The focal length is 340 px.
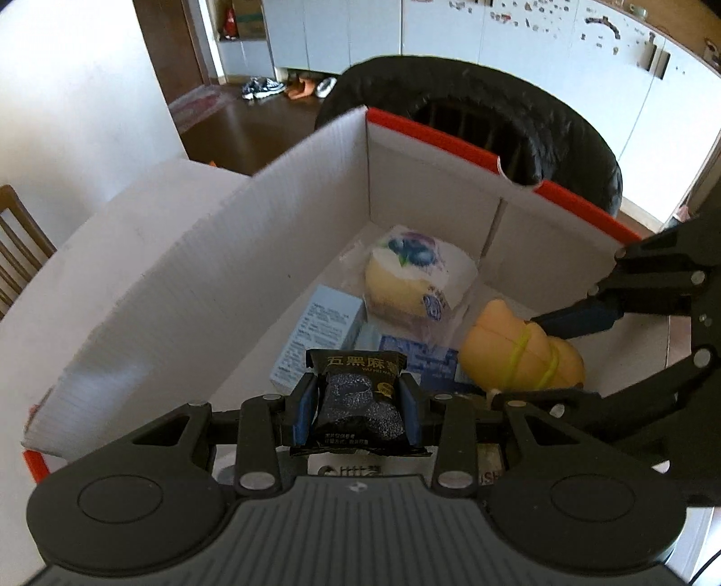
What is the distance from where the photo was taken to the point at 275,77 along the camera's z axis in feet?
6.574

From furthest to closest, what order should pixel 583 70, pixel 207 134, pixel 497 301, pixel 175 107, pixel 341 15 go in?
pixel 175 107, pixel 207 134, pixel 341 15, pixel 583 70, pixel 497 301

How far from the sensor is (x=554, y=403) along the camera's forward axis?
0.116 meters

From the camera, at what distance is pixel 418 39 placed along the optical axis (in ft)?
4.314

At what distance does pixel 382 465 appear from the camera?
0.457 feet

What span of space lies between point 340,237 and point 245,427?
19.1 cm

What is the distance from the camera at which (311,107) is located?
1.898 meters

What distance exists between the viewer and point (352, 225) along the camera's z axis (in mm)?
258

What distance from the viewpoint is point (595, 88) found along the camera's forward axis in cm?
99.3

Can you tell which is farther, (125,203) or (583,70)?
(583,70)

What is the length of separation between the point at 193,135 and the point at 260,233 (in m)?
2.191

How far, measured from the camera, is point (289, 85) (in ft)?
6.621

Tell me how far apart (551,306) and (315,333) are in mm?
168

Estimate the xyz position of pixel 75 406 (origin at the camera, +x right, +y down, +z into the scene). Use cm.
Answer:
(-13.1, 4.9, 11.0)

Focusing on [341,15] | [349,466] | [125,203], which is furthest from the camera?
[341,15]

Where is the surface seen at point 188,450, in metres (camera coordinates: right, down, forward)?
(-0.039, 0.035, 0.065)

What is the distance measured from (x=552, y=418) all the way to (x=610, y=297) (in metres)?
0.091

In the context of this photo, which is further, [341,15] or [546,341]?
[341,15]

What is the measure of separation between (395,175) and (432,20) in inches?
64.23

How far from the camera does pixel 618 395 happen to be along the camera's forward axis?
0.285 feet

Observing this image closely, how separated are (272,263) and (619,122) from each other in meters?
1.714

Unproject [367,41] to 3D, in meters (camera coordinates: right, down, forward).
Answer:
(0.061, -1.435, 1.467)

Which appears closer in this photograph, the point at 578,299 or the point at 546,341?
the point at 546,341
